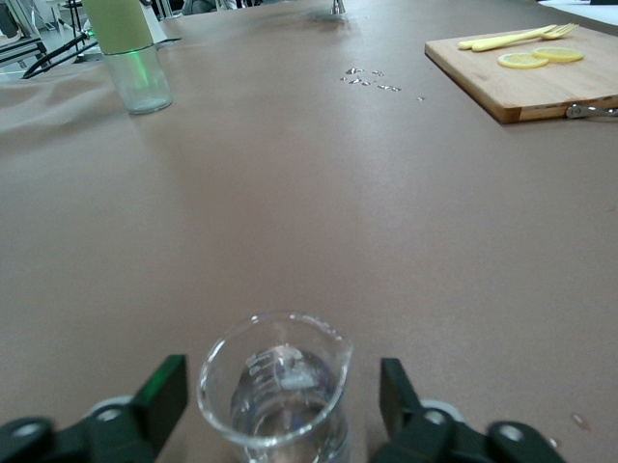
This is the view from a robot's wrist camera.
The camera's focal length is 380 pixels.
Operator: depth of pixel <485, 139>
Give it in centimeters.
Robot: ~35.3 centimeters
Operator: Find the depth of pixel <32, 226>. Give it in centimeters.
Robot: ~32.4 centimeters
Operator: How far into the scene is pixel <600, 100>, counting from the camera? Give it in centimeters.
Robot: ~36.2 centimeters
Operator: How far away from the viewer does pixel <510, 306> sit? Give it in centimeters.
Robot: ~19.7 centimeters
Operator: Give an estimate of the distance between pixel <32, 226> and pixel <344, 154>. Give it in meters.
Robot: ~0.287 meters
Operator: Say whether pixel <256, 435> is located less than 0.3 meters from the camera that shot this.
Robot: yes
